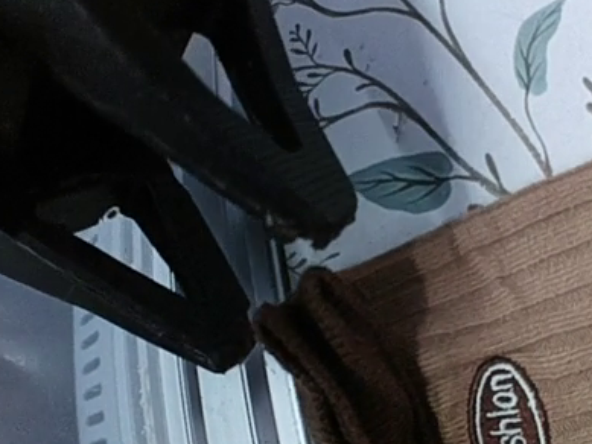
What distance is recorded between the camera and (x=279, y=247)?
142 mm

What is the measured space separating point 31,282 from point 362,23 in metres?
0.11

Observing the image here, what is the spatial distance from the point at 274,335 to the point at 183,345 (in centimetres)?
1.9

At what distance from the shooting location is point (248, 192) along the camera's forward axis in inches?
3.23

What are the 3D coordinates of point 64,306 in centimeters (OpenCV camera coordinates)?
(-11.2, 4.0, 23.2)

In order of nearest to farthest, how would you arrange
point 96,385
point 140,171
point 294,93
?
point 294,93 → point 140,171 → point 96,385

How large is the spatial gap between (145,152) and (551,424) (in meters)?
0.12

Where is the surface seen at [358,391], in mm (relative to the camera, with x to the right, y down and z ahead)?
(11, 32, 95)

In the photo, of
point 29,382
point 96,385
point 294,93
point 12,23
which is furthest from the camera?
point 29,382

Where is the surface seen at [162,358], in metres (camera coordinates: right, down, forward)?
(-0.045, 0.045, 0.165)

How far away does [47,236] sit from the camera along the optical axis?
0.349ft

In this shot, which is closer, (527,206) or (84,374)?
(527,206)

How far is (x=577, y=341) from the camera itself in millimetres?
77

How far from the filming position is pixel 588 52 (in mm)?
93

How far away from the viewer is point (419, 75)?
123 millimetres

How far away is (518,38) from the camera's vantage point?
0.11 meters

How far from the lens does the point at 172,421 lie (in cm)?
15.4

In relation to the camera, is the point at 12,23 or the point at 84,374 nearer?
the point at 12,23

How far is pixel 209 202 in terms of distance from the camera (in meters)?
0.17

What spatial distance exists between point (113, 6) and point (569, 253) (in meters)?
0.09

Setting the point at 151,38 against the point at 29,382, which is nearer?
the point at 151,38

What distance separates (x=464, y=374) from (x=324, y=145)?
0.05m
